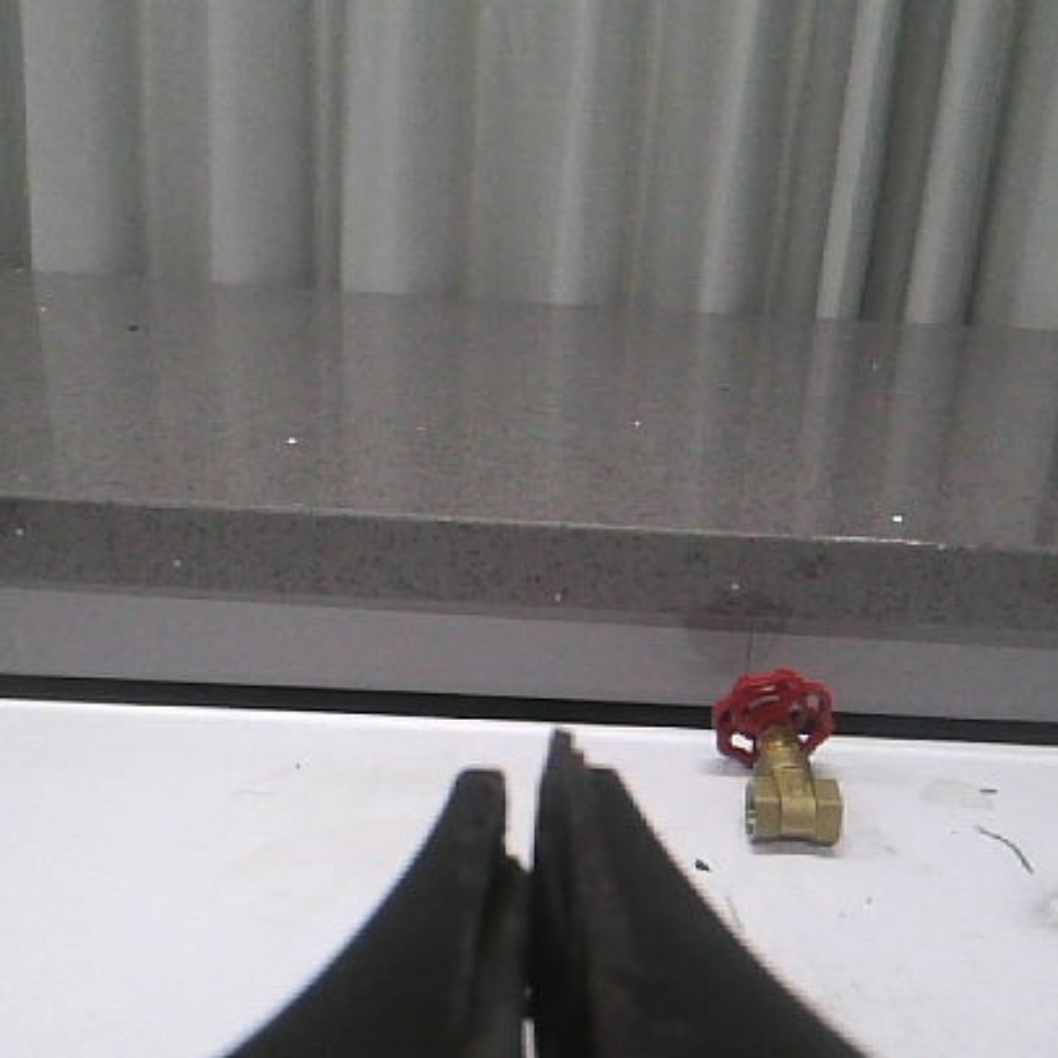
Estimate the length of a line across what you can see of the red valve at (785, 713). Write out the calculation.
Physical span ≈ 5.0 cm
Opposite edges: (714, 726), (832, 705)
Span in pixels = √((832 − 714)² + (726 − 705)²) = 120 px
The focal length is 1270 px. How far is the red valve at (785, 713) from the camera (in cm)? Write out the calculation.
Distance = focal length × physical span / span in pixels = 1270 × 5.0 / 120 = 52.9 cm
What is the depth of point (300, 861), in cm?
46.8
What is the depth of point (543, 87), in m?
1.10
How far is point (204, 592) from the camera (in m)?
0.57
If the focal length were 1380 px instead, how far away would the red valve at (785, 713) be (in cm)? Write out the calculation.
Distance = focal length × physical span / span in pixels = 1380 × 5.0 / 120 = 57.5 cm
